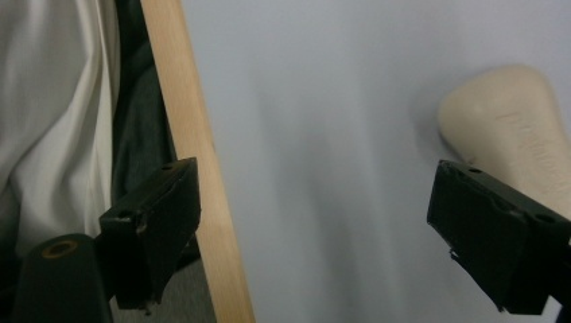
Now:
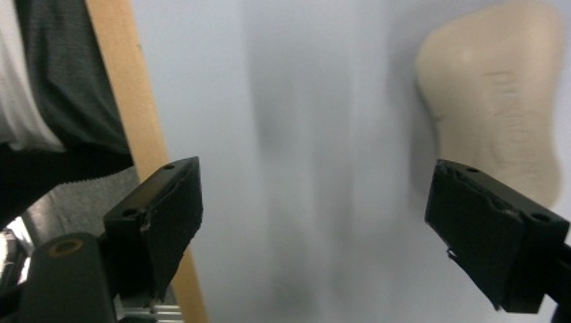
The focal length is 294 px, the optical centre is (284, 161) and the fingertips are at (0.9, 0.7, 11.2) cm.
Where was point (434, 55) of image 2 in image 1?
[450, 112]
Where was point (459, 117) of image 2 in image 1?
[490, 156]
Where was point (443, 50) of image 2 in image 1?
[457, 107]
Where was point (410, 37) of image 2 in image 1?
[428, 104]
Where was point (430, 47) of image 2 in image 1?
[445, 107]
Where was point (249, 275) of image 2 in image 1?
out of view
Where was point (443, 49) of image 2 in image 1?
[457, 106]
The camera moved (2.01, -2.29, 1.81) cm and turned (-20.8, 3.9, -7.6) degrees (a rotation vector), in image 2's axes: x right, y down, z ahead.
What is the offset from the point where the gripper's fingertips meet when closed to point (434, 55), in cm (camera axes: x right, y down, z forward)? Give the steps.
Same point in image 1: (450, 112)
Lens distortion: small
Corrected for the turn = (450, 112) rotated by (20.8, -3.9, 7.6) degrees = (455, 19)
Disparity in y = 19 - 55 = -36 px
Pixels from centre = 19 - 161 = -142 px
Depth = (focal length · move down - pixels from centre · move ahead) / disparity = (294 · (-2.29) - (-142) · 1.81) / (-36) = (-673.26 - (-257.02)) / (-36) = -416.24 / (-36) = 11.6 cm
Right of the camera = (x - centre x) · depth / focal length = (434 - 284) · 11.6 / 294 = 5.9 cm
Down from the camera = (y - centre y) · depth / focal length = (55 - 161) · 11.6 / 294 = -4.2 cm
From the fingertips = (right, down, depth) - fingertips = (5.9, -4.2, 11.6) - (0.9, 0.7, 11.2) = (5.0, -4.9, 0.4) cm
Is that point where the fingertips would close? no
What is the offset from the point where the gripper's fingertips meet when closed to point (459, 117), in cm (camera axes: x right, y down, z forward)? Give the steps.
Same point in image 1: (490, 156)
Lens distortion: small
Corrected for the turn = (490, 156) rotated by (20.8, -3.9, 7.6) degrees = (478, 74)
Disparity in y = 74 - 117 = -43 px
Pixels from centre = 74 - 161 = -87 px
Depth = (focal length · move down - pixels from centre · move ahead) / disparity = (294 · (-2.29) - (-87) · 1.81) / (-43) = (-673.26 - (-157.47)) / (-43) = -515.79 / (-43) = 12.0 cm
Right of the camera = (x - centre x) · depth / focal length = (459 - 284) · 12.0 / 294 = 7.1 cm
Down from the camera = (y - centre y) · depth / focal length = (117 - 161) · 12.0 / 294 = -1.8 cm
From the fingertips = (right, down, depth) - fingertips = (7.1, -1.8, 12.0) - (0.9, 0.7, 11.2) = (6.2, -2.5, 0.8) cm
Is that point where the fingertips would close? no
